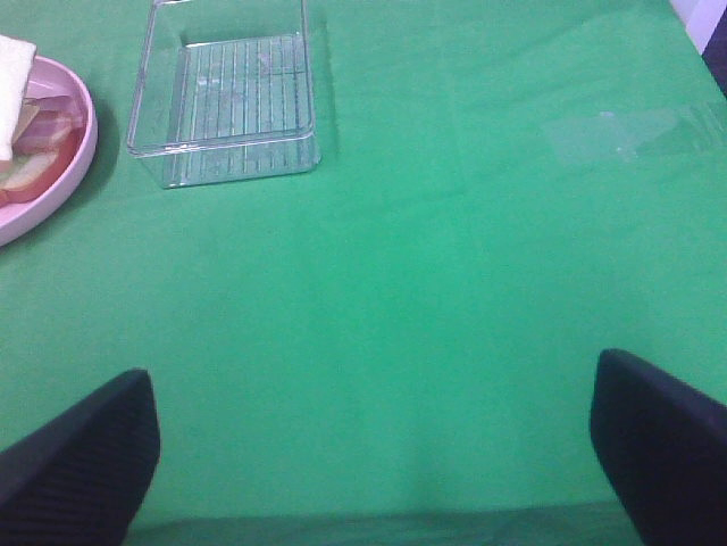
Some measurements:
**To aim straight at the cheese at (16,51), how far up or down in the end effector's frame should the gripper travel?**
up: 6.0 cm

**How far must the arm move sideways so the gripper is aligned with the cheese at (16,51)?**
left: 24.1 cm

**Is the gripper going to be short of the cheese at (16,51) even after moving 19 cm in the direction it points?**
yes

